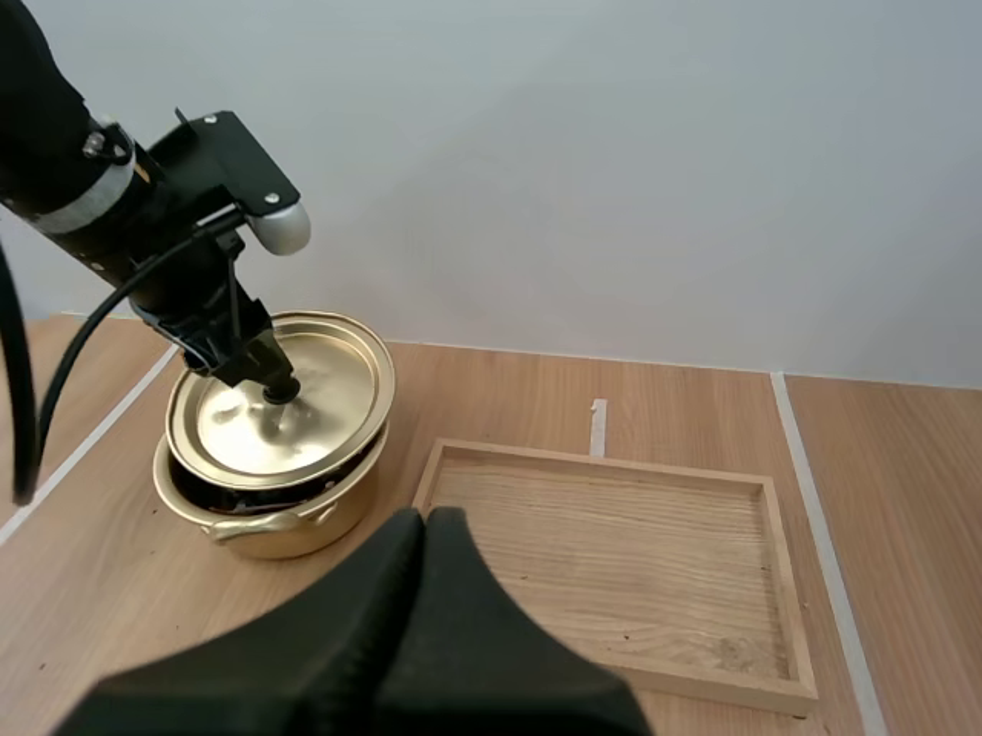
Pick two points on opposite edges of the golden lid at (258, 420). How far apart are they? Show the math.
True span ≈ 16.6 cm
Edge pixels: (185, 466), (382, 344)
Span in the image = √((382 − 185)² + (466 − 344)²) = 232 px
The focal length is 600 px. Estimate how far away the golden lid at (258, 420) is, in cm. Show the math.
Depth = focal length × true span ÷ span in the image = 600 × 16.6 ÷ 232 = 42.9 cm
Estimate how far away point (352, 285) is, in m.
0.592
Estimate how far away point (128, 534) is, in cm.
45.6
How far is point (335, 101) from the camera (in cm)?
47.0
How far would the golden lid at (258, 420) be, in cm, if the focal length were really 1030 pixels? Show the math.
Depth = focal length × true span ÷ span in the image = 1030 × 16.6 ÷ 232 = 73.7 cm
